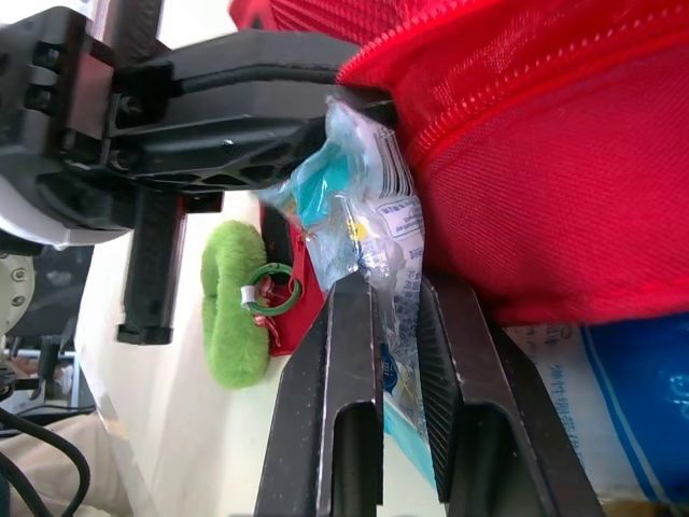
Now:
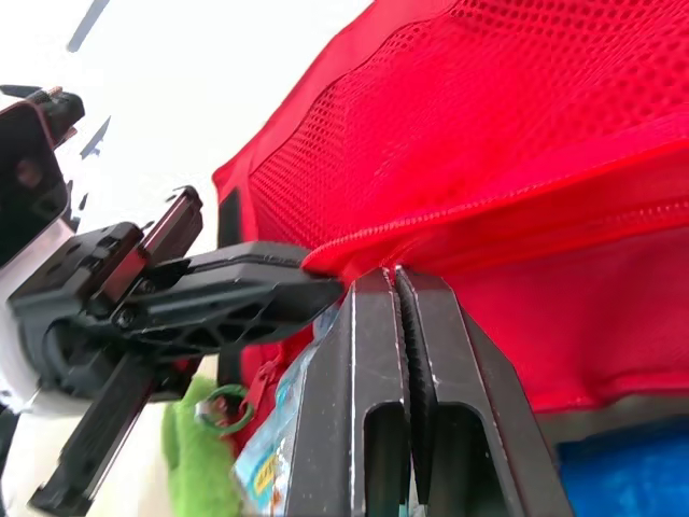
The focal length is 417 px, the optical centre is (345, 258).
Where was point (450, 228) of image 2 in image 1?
moved
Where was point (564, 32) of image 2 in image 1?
out of view
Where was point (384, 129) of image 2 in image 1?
out of view
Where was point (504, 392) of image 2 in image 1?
on the gripper
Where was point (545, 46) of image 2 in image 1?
out of view
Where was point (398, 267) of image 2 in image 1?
moved
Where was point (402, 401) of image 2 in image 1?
on the gripper
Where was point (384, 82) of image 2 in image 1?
out of view
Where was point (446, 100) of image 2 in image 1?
out of view
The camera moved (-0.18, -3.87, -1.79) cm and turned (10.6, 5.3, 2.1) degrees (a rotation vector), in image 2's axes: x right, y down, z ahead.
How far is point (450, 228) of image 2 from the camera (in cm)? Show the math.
Same point in image 1: it moved, so can't triangulate
Depth by eye ≈ 9.1 cm
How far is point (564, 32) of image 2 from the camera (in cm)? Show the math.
Same point in image 1: out of view, so can't triangulate
Depth by eye ≈ 11.7 cm
